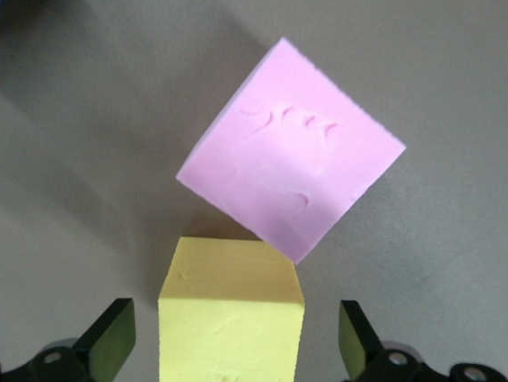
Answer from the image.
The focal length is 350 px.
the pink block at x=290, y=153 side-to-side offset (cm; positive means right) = 2.2
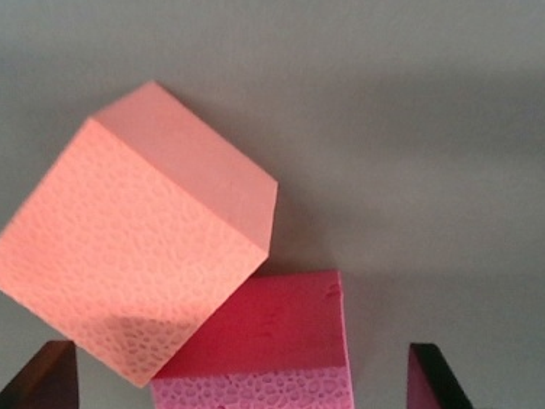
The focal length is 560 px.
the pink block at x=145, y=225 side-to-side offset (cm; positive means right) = -2.4
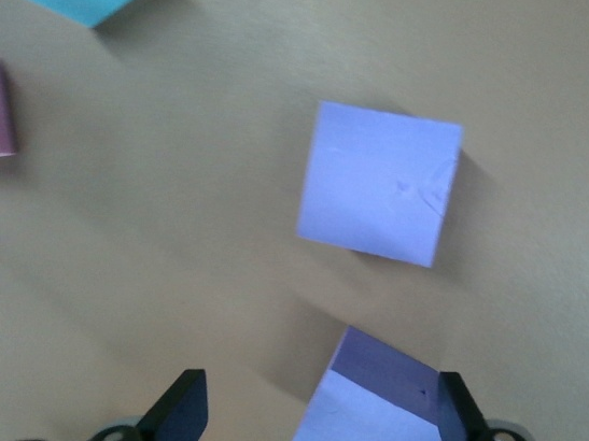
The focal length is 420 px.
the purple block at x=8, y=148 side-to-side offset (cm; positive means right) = -21.1
